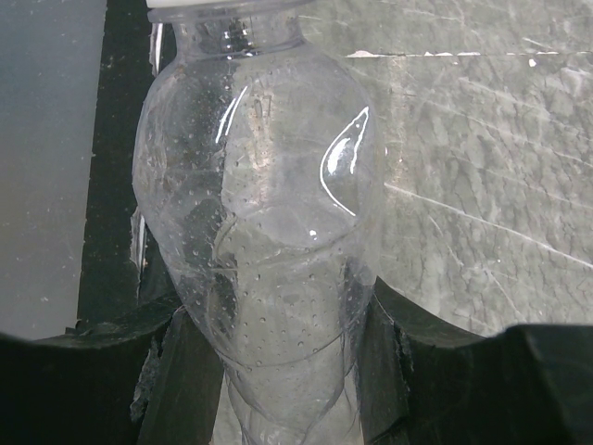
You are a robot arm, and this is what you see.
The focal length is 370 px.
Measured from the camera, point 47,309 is 30.1 centimetres away.
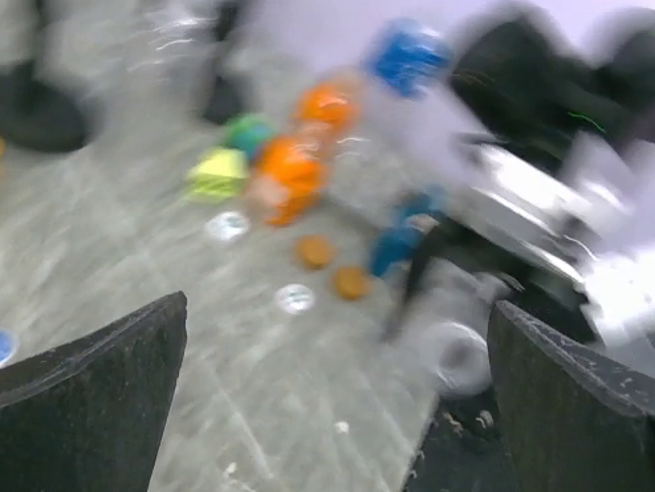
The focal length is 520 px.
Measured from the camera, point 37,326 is 39.9 centimetres away.
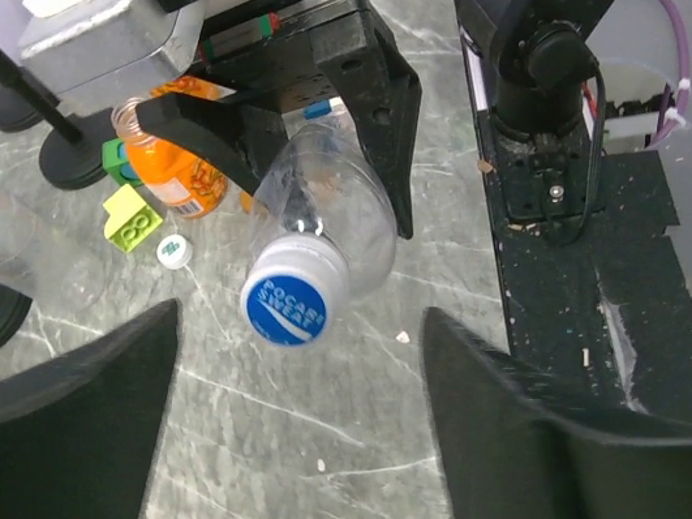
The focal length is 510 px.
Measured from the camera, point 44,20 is 12.7 centimetres away.
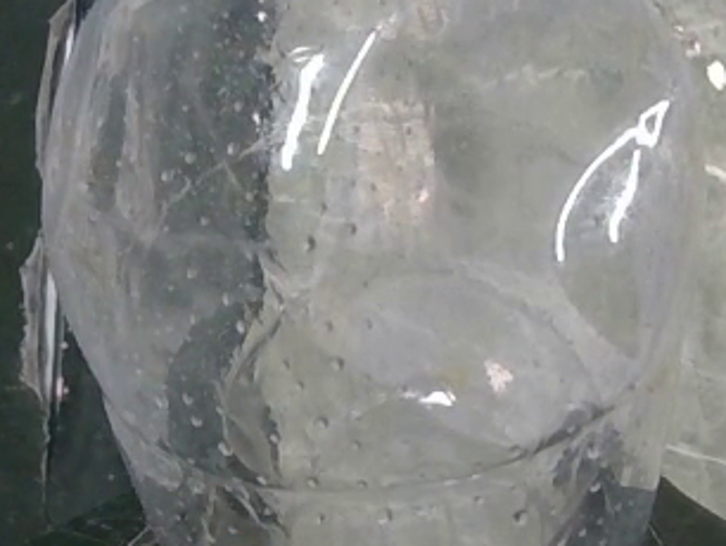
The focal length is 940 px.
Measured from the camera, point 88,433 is 29.3 centimetres away.
